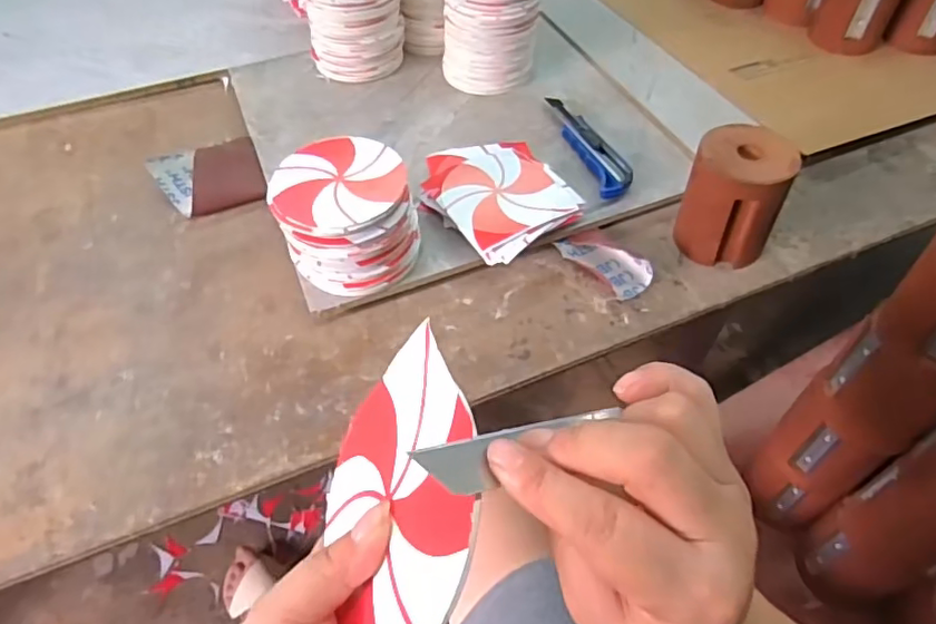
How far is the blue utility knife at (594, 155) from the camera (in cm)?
63.5
